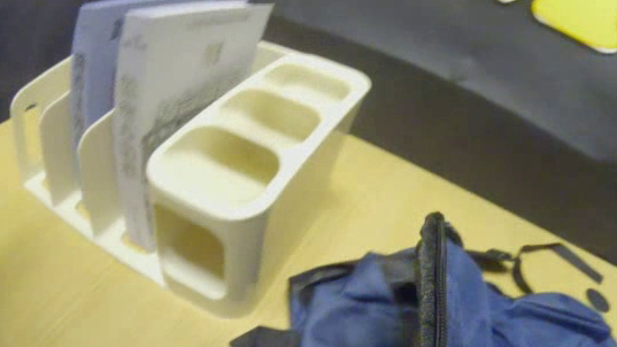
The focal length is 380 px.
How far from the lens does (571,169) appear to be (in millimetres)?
522

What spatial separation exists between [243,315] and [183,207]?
15.0 cm

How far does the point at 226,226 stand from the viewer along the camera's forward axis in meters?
0.249

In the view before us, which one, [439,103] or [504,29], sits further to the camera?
[439,103]

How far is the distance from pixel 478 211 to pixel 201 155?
49.1 centimetres

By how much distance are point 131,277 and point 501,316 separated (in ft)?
1.311

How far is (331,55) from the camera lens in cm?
68.9

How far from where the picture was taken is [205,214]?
25.2cm

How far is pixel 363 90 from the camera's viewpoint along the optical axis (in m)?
0.395

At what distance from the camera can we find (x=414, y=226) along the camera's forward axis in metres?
0.530

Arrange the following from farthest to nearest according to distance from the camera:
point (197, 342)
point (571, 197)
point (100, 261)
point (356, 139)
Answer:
point (356, 139) → point (571, 197) → point (100, 261) → point (197, 342)

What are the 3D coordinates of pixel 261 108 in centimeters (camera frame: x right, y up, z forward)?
(-5.1, 7.6, 38.5)

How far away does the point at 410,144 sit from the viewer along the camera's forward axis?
68.1 cm

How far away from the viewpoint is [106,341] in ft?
0.964

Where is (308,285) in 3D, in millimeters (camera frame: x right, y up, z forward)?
(-3, -119, 349)

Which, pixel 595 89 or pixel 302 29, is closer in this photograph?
pixel 595 89

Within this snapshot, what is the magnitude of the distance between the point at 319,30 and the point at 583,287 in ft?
2.300

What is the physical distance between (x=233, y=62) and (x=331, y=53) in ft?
1.169

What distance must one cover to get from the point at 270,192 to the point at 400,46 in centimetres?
47.2

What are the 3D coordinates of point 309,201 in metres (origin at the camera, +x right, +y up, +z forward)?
(0.001, -0.033, 0.406)

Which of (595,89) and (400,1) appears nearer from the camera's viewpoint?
(595,89)

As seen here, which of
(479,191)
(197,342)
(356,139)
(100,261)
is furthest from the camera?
(356,139)

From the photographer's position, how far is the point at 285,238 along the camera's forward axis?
1.176ft
